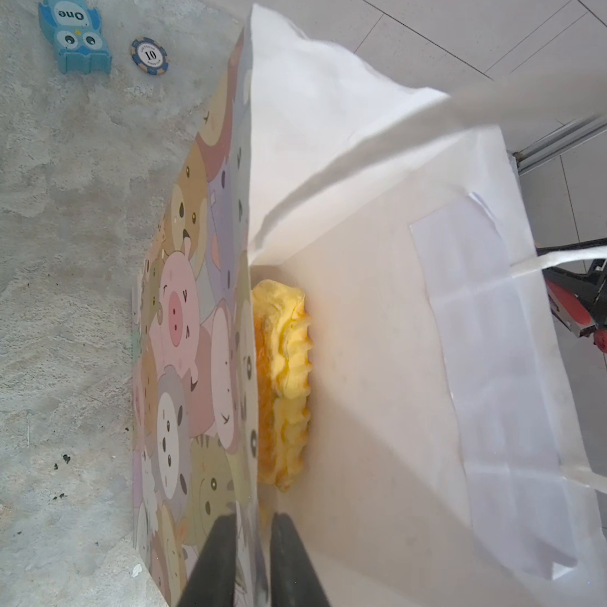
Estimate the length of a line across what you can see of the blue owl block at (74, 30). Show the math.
Real size ≈ 5.2 cm
Endpoints: (47, 38), (101, 23)
Size in pixels = √((101 − 47)² + (38 − 23)²) = 56 px
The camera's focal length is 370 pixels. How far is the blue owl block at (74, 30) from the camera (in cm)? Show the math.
Depth = focal length × real size / size in pixels = 370 × 5.2 / 56 = 34.4 cm
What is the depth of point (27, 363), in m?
0.292
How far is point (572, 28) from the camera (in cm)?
53.0
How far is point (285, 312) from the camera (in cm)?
25.4
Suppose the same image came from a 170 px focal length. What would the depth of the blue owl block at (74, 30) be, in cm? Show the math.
Depth = focal length × real size / size in pixels = 170 × 5.2 / 56 = 15.8 cm
